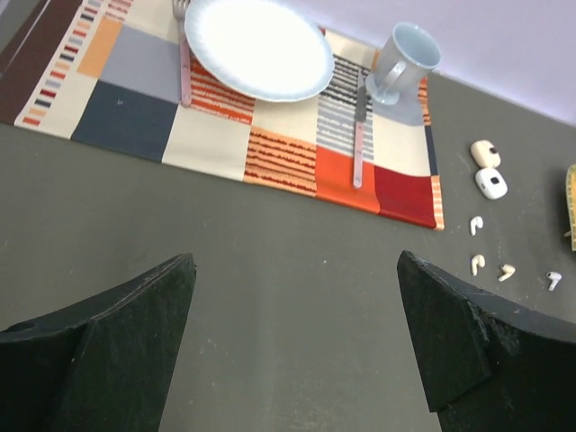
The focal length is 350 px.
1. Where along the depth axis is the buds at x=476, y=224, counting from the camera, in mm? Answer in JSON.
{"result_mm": 531}
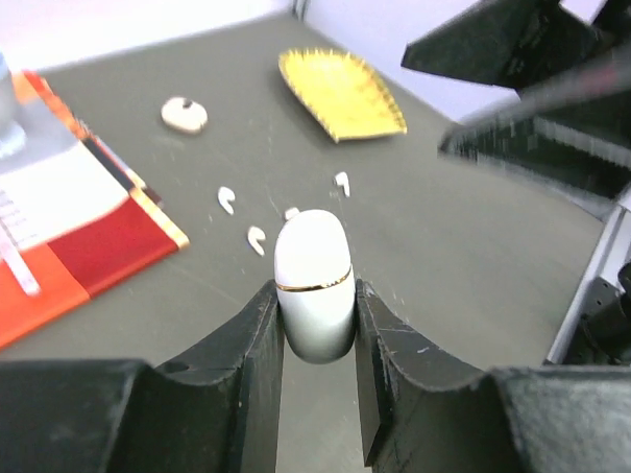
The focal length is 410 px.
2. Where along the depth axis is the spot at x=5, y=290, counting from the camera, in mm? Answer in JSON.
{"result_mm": 347}
